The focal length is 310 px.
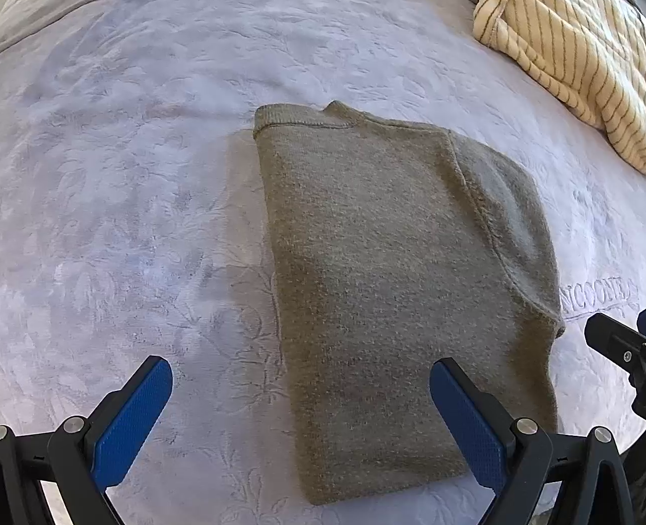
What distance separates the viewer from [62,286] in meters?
0.203

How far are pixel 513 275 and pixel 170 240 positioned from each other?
27.3 centimetres

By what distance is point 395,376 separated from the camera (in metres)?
0.182

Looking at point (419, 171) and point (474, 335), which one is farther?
point (419, 171)

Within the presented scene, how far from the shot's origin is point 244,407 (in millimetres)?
198

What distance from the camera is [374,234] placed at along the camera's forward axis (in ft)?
0.682

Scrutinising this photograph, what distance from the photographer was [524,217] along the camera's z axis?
0.739ft

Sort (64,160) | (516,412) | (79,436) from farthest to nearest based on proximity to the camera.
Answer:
(64,160)
(516,412)
(79,436)

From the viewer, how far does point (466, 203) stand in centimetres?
22.0

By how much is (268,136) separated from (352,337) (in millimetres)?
166

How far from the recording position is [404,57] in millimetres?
288

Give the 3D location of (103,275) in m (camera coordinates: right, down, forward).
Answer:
(-0.183, 0.010, 0.212)

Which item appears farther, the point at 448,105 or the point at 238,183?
the point at 448,105

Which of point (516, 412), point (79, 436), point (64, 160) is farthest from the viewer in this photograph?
point (64, 160)

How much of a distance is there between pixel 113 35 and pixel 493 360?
570 millimetres

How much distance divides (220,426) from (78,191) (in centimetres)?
24.9

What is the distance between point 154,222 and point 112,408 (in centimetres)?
19.7

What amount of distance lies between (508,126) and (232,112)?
296 mm

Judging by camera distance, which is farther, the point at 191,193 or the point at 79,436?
the point at 191,193

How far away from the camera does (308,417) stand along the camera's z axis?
17.6 cm

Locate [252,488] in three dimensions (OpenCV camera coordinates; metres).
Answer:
(-0.048, 0.165, 0.177)

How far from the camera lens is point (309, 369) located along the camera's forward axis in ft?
0.597

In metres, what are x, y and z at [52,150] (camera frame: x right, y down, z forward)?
(-0.293, -0.126, 0.224)
